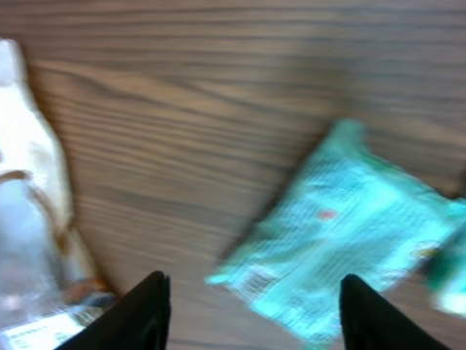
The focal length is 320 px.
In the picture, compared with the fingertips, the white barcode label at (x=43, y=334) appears lower.
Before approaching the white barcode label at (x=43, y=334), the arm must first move 13.7 cm left and 10.1 cm down.
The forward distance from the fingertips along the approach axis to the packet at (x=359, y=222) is 4.8 cm.
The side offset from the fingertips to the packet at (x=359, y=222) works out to 4.3 cm right.
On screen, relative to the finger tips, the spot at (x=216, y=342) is lower.
